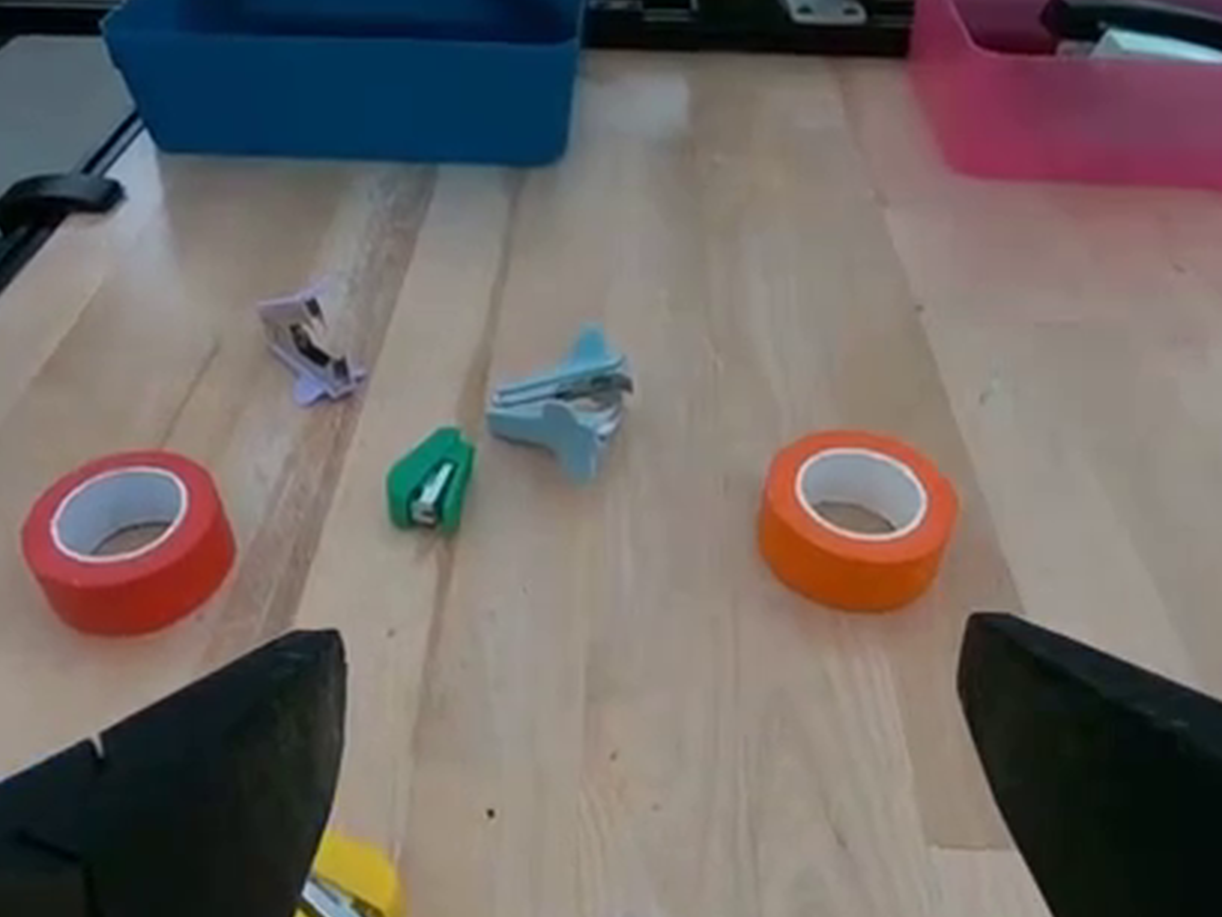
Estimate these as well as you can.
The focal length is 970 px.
Of the two, the light blue staple remover and the yellow stapler near (354, 888), the farther is the light blue staple remover.
From the image, the width of the orange tape near (858, 572) is estimated at 58mm.
The orange tape near (858, 572) has a depth from the camera of 300mm.
The distance from the light blue staple remover near (551, 410) to the yellow stapler near (354, 888) is 177mm.
